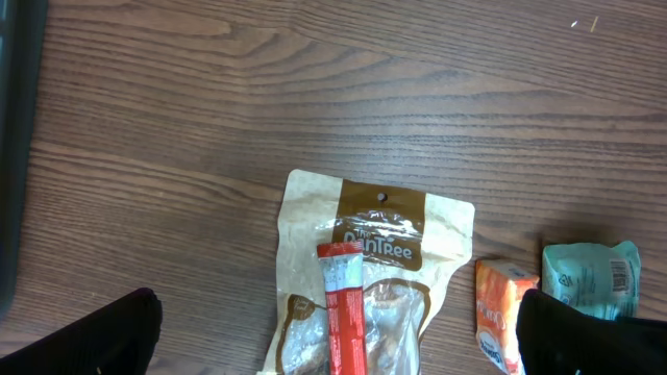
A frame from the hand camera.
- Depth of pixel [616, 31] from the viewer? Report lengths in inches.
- 10.9 in
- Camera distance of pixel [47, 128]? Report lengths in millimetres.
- 271 mm
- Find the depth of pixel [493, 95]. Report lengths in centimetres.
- 27.7 cm
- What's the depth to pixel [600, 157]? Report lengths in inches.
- 11.1 in
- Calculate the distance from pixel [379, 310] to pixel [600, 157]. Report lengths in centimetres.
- 22.5 cm
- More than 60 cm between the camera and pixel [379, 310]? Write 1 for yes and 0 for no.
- 0
